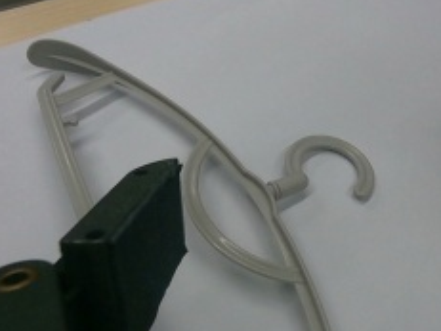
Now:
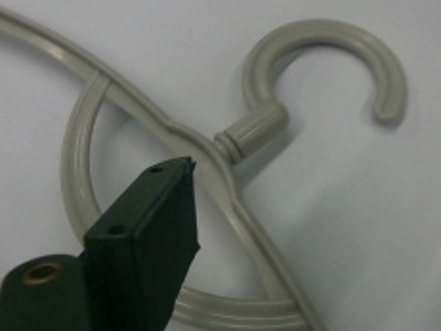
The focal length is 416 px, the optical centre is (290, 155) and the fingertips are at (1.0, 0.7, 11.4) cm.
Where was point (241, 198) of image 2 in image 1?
[279, 216]
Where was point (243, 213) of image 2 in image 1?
[278, 221]
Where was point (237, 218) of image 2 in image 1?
[273, 223]
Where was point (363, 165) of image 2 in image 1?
[345, 217]
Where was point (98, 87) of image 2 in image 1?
[206, 143]
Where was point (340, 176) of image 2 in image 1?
[331, 221]
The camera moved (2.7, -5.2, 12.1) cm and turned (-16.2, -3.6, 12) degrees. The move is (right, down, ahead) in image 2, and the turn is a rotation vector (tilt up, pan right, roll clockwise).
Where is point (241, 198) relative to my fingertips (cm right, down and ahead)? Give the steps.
Same point in image 1: (279, 216)
Lens distortion: small
Without the rotation = (279, 216) rotated by (16.2, 3.6, -12) degrees = (306, 97)
Disparity in y = 97 - 198 = -101 px
Pixels from centre = 97 - 155 = -58 px
Depth = (focal length × move down - pixels from centre × move ahead) / disparity = (416 × (-5.2) - (-58) × 12.1) / (-101) = (-2163.2 - (-701.8)) / (-101) = -1461.4 / (-101) = 14.5 cm
Right of the camera = (x - centre x) × depth / focal length = (241 - 290) × 14.5 / 416 = -1.7 cm
Down from the camera = (y - centre y) × depth / focal length = (198 - 155) × 14.5 / 416 = 1.5 cm
Offset = (right, down, depth) - fingertips = (-1.7, 1.5, 14.5) - (1.0, 0.7, 11.4) = (-2.7, 0.8, 3.1) cm
Between the fingers? no
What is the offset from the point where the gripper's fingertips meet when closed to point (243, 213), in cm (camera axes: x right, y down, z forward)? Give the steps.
Same point in image 1: (278, 221)
Lens distortion: small
Without the rotation = (278, 221) rotated by (16.2, 3.6, -12) degrees = (306, 102)
Disparity in y = 102 - 213 = -111 px
Pixels from centre = 102 - 155 = -53 px
Depth = (focal length × move down - pixels from centre × move ahead) / disparity = (416 × (-5.2) - (-53) × 12.1) / (-111) = (-2163.2 - (-641.3)) / (-111) = -1521.9 / (-111) = 13.7 cm
Right of the camera = (x - centre x) × depth / focal length = (243 - 290) × 13.7 / 416 = -1.5 cm
Down from the camera = (y - centre y) × depth / focal length = (213 - 155) × 13.7 / 416 = 1.9 cm
Offset = (right, down, depth) - fingertips = (-1.5, 1.9, 13.7) - (1.0, 0.7, 11.4) = (-2.5, 1.2, 2.3) cm
Between the fingers? no
